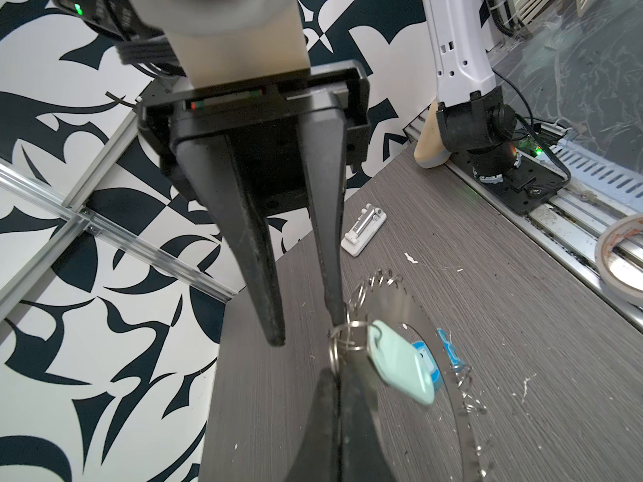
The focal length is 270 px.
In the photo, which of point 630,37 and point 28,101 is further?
point 28,101

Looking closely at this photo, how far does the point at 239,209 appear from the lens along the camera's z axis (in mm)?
106

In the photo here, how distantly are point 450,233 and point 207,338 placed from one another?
692mm

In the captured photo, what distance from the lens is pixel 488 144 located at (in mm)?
356

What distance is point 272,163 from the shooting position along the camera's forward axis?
0.438 feet

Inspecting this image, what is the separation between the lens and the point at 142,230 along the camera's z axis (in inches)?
29.65

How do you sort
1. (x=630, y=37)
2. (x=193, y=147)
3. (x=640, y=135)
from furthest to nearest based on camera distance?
(x=630, y=37) → (x=640, y=135) → (x=193, y=147)

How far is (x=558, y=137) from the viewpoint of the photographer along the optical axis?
38.6 cm

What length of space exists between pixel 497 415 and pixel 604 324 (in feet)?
0.457

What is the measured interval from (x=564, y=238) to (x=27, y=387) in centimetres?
83.4

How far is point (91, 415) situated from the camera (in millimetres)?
522

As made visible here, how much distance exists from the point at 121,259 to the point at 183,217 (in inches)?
6.99

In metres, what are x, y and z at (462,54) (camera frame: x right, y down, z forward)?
(0.179, -0.221, 0.323)

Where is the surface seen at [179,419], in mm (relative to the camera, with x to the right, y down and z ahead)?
(-308, 362, 619)

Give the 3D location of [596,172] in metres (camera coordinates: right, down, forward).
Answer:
(0.361, -0.083, 0.328)

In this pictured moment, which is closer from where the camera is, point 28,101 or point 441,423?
point 441,423

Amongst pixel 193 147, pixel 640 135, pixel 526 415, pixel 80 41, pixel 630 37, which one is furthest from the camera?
pixel 80 41

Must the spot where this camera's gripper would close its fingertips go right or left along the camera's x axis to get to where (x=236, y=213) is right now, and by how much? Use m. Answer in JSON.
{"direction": "left", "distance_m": 0.037}

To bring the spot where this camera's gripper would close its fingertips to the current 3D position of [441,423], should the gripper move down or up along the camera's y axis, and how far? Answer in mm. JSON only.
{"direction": "down", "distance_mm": 153}

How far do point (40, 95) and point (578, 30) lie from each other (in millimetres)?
1040

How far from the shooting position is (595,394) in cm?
24.2

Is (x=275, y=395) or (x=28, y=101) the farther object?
(x=28, y=101)

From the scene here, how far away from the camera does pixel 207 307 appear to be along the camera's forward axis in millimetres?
844

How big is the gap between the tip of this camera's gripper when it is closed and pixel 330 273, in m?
0.037

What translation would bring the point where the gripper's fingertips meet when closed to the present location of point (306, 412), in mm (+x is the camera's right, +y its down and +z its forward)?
(-29, 215, 357)

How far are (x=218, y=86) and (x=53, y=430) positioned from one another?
635 millimetres

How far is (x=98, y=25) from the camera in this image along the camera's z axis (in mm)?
141
